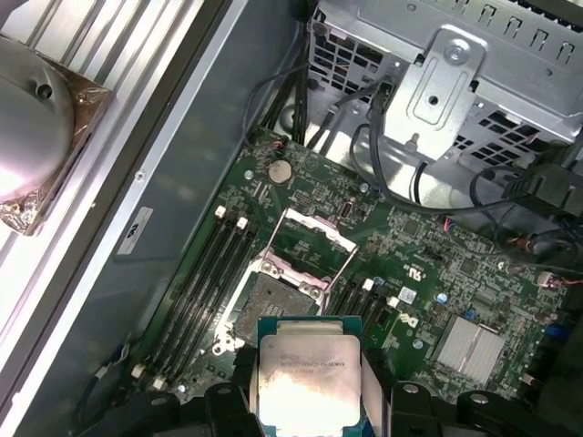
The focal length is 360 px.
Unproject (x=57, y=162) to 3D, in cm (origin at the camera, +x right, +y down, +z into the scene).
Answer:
(-21.4, -5.6, 33.2)

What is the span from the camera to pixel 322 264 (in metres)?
0.311

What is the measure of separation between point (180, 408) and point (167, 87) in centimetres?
13.7

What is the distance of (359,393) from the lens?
5.99 inches

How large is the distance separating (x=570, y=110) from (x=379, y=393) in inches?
9.12

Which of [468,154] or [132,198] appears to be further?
[468,154]

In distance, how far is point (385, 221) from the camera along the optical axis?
0.313 metres

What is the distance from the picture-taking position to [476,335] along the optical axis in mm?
296

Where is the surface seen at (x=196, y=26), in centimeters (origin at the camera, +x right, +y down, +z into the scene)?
(-4.4, -9.3, 17.1)

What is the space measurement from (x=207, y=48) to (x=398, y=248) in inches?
8.65

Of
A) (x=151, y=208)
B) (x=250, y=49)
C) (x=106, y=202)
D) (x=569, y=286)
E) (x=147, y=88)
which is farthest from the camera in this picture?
(x=147, y=88)

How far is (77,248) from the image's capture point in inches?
6.50

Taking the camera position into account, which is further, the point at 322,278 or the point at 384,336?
the point at 322,278

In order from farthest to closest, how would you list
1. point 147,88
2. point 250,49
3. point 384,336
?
point 147,88
point 384,336
point 250,49

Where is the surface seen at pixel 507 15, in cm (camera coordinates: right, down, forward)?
(14.5, -13.8, 23.8)

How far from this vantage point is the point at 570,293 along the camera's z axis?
0.990 feet

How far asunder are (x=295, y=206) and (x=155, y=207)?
0.433 feet

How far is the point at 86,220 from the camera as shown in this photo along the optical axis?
16.6 cm

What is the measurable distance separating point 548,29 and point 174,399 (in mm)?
303

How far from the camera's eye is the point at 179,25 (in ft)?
1.159

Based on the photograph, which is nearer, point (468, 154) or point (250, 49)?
point (250, 49)

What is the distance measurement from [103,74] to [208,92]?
0.229 metres

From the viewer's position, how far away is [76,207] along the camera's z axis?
0.344 meters
